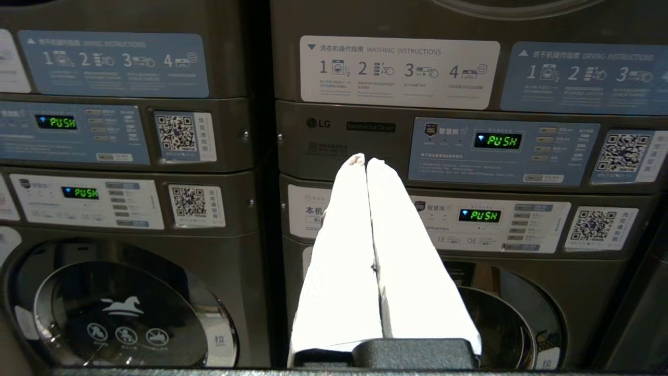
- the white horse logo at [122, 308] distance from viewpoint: 78.6 cm
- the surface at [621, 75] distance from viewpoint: 48.5 cm
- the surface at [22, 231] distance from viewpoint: 69.1 cm
